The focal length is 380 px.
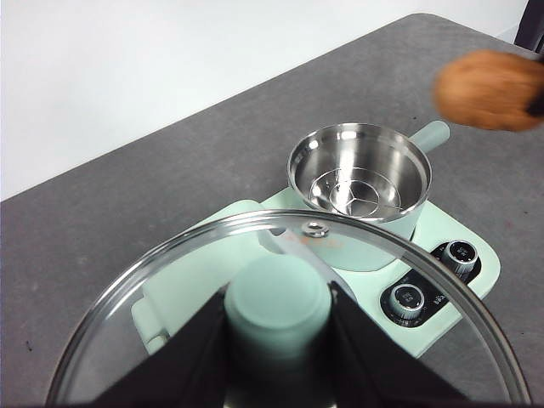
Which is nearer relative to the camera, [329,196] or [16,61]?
[329,196]

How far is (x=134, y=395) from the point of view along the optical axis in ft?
0.226

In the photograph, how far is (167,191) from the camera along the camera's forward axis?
61.7cm

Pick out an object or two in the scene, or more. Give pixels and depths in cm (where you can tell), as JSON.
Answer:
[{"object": "steamer", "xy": [357, 127], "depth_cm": 47.4}, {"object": "glass lid", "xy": [154, 297]}]

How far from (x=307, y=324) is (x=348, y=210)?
32.4cm

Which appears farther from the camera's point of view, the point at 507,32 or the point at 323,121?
the point at 507,32

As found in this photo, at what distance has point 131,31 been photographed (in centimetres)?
59.9

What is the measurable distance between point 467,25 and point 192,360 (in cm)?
140.6

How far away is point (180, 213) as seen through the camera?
0.585 metres

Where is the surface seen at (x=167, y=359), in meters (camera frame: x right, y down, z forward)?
(-0.023, 0.032, 0.080)

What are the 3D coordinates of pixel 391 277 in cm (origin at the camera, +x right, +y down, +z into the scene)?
(12.6, 8.2, 43.4)

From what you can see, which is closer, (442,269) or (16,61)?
(442,269)

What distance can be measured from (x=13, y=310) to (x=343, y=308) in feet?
1.762

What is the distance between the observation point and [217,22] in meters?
0.680

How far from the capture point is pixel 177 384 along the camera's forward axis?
7.2cm

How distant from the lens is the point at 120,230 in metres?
0.569

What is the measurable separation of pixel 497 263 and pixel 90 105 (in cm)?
62.4

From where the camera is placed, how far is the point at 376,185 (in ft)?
1.522
